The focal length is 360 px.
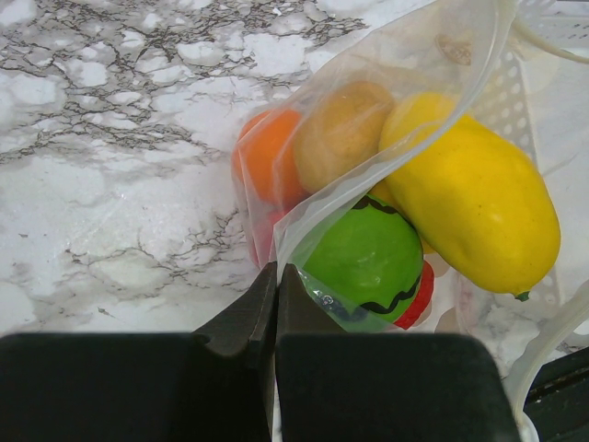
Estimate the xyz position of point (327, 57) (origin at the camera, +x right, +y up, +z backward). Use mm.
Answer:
(28, 160, -343)

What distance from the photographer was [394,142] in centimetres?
18.5

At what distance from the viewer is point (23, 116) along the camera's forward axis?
28.1cm

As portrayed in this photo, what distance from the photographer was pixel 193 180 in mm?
307

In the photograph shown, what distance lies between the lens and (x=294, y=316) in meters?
0.09

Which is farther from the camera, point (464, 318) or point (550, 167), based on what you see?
point (550, 167)

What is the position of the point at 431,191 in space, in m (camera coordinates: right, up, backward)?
(0.064, 0.016, -0.172)

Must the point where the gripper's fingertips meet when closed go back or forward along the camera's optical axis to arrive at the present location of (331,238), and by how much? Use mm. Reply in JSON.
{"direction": "forward", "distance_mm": 31}

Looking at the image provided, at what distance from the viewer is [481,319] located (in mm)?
360

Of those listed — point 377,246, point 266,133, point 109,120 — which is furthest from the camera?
point 109,120

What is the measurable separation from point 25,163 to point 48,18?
12.1 cm

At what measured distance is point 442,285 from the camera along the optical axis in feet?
1.16

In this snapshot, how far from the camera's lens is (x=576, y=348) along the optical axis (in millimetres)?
385

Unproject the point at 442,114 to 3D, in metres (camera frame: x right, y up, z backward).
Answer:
(0.070, 0.054, -0.173)

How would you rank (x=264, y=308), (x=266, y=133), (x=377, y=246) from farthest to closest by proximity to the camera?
(x=266, y=133), (x=377, y=246), (x=264, y=308)

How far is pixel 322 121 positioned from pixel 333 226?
72mm

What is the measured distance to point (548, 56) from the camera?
1.323 feet

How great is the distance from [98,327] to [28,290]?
0.06 m

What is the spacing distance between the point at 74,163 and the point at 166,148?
72 millimetres

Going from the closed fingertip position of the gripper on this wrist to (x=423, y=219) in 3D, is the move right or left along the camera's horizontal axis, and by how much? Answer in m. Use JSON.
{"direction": "right", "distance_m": 0.070}

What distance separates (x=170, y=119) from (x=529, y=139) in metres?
0.30

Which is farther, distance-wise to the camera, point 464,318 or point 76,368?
point 464,318

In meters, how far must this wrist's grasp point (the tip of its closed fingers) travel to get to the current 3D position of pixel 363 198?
0.07

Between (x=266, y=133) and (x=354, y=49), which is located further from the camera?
(x=354, y=49)

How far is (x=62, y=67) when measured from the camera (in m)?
0.29

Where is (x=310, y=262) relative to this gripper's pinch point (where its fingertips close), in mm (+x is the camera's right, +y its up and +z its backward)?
(13, 0, -32)

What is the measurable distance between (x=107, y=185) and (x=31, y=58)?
0.384ft
